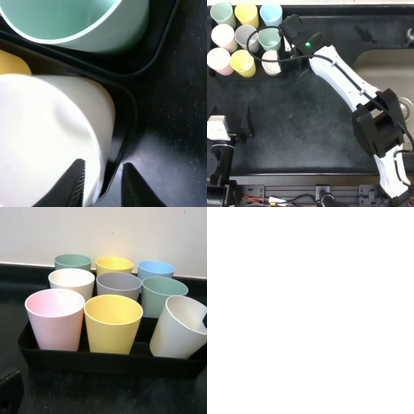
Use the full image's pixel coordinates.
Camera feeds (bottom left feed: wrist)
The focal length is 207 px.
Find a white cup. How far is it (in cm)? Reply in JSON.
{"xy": [181, 328], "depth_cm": 24.5}
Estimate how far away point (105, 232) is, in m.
0.438
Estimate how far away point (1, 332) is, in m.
0.347
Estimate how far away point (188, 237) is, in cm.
44.3
